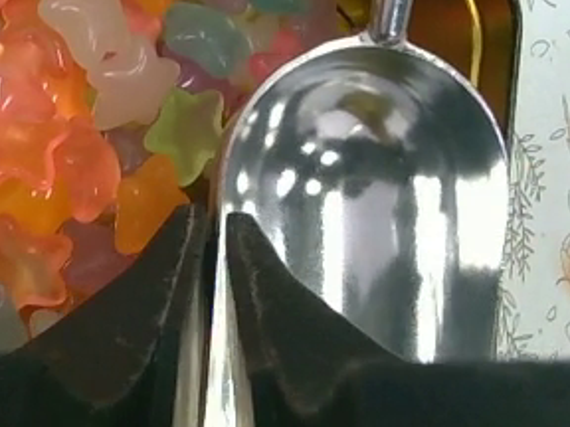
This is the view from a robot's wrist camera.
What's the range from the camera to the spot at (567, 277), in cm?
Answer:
27.7 cm
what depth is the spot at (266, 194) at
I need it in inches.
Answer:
6.1 in
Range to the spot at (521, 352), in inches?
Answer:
10.3 in
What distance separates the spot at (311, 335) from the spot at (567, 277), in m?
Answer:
0.211 m
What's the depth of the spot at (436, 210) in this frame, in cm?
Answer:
16.2 cm
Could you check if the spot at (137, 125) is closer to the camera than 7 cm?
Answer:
No
